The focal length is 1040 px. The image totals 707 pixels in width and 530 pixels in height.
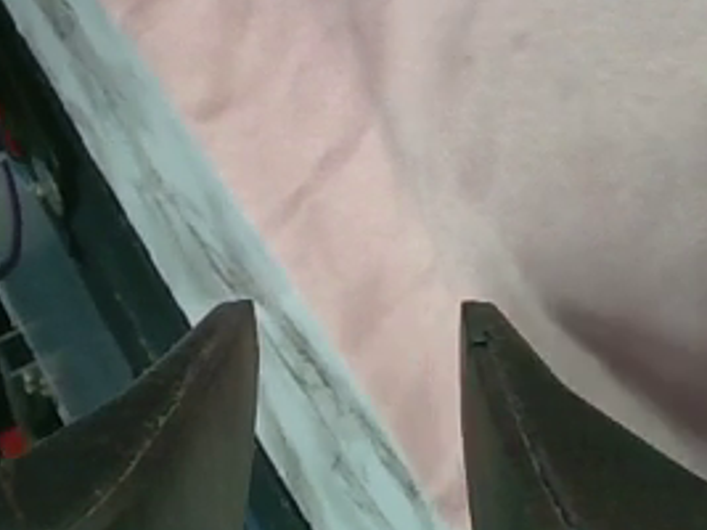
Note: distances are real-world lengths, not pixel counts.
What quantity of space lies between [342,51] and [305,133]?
1.33 inches

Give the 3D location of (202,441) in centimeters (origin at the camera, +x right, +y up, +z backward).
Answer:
(-1.5, -1.8, -10.8)

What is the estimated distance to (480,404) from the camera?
0.113 m

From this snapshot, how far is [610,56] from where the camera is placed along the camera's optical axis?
133 mm

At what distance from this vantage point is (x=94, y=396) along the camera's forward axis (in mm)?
727

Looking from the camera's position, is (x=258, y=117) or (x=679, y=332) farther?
(x=258, y=117)

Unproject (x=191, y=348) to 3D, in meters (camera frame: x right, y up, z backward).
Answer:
(-0.019, -0.010, -0.126)

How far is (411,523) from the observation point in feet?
0.915

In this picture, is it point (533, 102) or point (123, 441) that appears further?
point (533, 102)

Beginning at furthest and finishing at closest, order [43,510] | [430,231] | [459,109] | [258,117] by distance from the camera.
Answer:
[258,117]
[430,231]
[459,109]
[43,510]

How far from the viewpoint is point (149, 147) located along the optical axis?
34.4 cm

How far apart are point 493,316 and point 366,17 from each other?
0.222 feet

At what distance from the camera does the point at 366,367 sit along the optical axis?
9.84 inches

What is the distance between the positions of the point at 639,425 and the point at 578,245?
0.031 metres

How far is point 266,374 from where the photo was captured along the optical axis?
0.341m

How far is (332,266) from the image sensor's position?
0.793 ft

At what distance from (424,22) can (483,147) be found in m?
0.022

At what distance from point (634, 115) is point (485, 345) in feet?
0.122

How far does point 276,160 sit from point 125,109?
0.126 meters

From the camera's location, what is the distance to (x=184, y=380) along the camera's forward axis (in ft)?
0.370

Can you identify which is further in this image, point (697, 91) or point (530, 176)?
point (530, 176)

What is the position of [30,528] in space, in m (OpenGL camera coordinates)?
(-0.023, -0.018, -0.075)

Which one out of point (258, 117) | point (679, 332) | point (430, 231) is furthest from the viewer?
point (258, 117)
